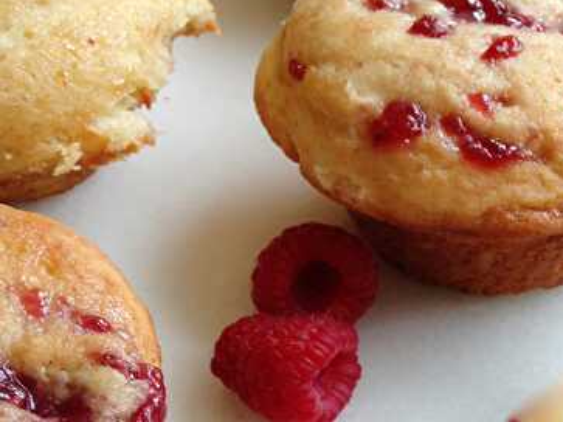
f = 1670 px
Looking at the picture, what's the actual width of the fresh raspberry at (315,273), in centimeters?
2.0 cm.
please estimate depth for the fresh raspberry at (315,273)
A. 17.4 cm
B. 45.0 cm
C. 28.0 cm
C
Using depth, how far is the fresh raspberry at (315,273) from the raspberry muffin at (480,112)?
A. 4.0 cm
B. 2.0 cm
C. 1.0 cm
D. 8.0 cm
A
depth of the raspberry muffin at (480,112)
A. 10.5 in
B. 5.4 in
A
